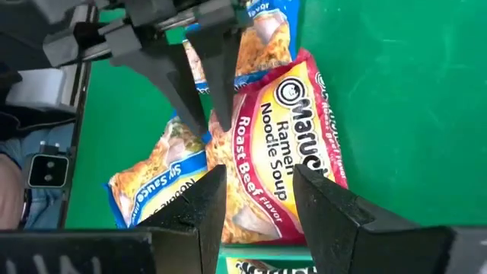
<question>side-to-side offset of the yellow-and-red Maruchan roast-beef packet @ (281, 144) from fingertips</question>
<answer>I'd say 0.018 m to the right.</answer>
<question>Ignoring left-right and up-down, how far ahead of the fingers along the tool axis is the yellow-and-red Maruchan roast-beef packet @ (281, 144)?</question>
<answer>Looks like 0.068 m.</answer>
